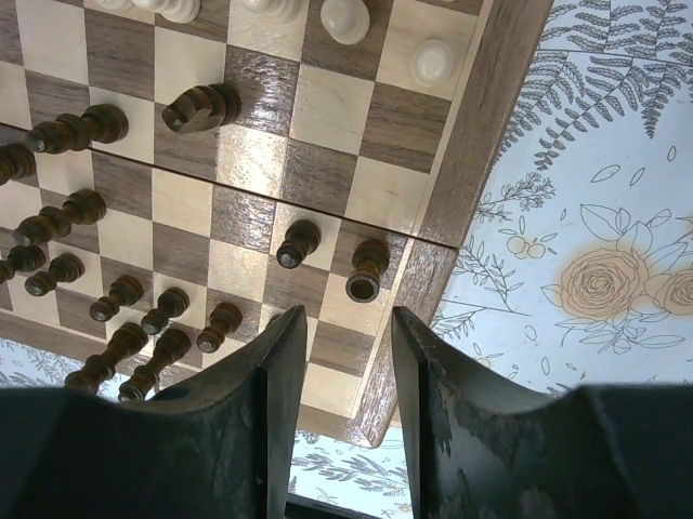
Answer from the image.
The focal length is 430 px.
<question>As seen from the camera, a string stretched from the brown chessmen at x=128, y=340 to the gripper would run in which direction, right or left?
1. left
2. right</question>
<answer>2.</answer>
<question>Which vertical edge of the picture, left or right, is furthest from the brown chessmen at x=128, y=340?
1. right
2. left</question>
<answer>1.</answer>
